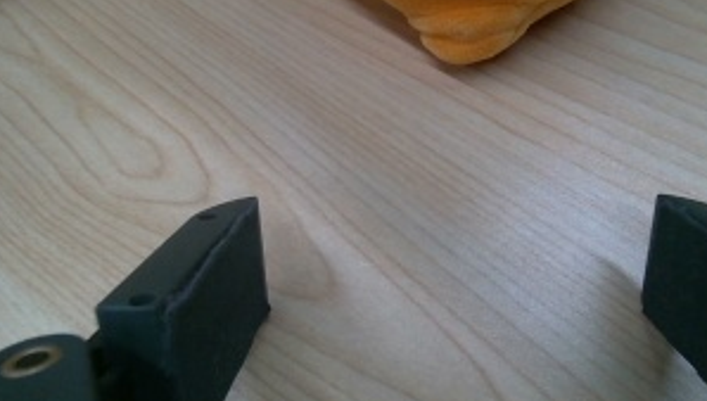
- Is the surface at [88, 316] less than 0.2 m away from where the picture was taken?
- yep
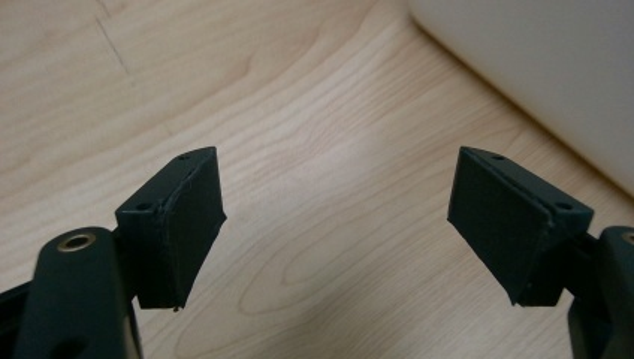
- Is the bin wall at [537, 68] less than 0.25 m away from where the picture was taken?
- yep
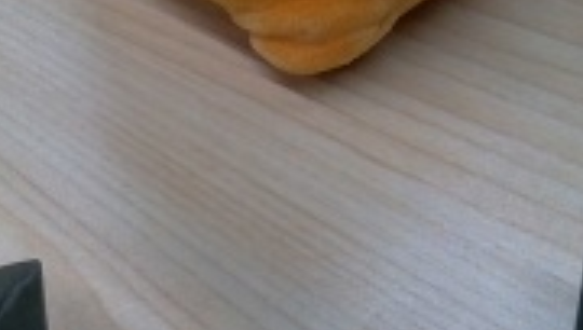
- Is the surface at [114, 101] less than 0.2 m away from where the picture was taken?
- yep
